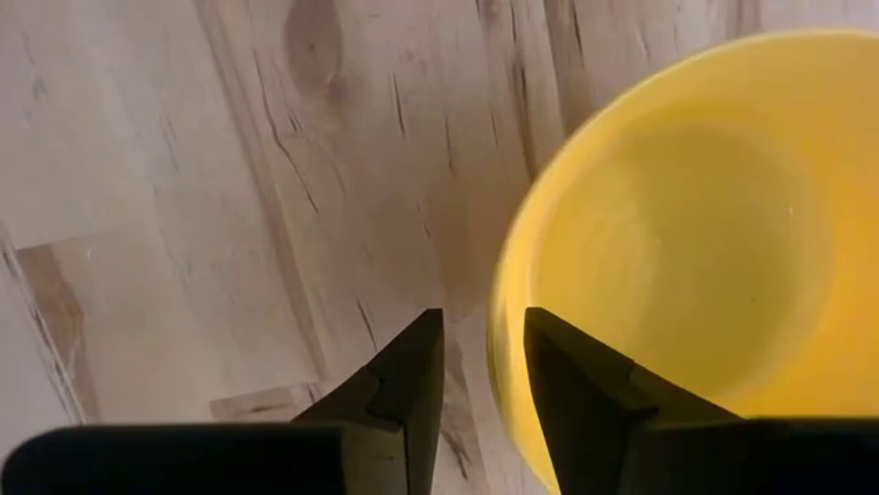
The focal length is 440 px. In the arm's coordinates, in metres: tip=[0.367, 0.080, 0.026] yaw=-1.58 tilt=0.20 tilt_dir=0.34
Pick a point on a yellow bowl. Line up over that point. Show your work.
Yellow bowl: at (694, 238)
Spot straight below the gripper: (483, 288)
Offset right in the image ≈ 0.065 m
Offset up in the image ≈ 0.018 m
Image right, in the arm's axes = (cos(yaw), sin(yaw)) = (cos(-1.58), sin(-1.58)) = (-0.009, -1.000)
Image up, in the arm's axes = (-sin(yaw), cos(yaw)) = (1.000, -0.009)
Move = offset right * image right + offset up * image up = 0.065 * (-0.009, -1.000) + 0.018 * (1.000, -0.009) = (0.017, -0.065) m
Target = tip + move = (0.367, 0.080) + (0.017, -0.065) = (0.384, 0.015) m
Length of the move = sqrt(0.017^2 + (-0.065)^2) = 0.067 m
Lined up before moving (within 0.02 m)? 0.067 >= 0.02, so no
